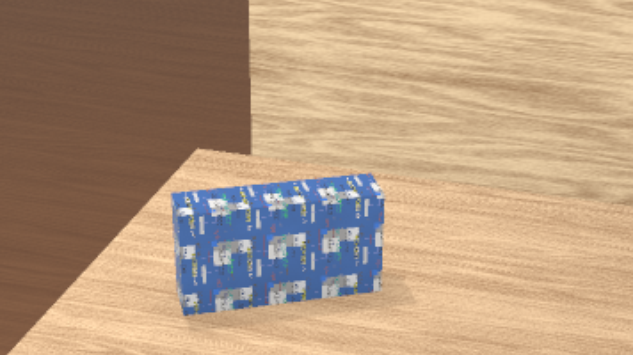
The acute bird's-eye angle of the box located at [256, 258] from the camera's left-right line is 14 degrees.
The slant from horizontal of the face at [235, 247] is 90 degrees.
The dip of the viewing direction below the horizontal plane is 26 degrees.
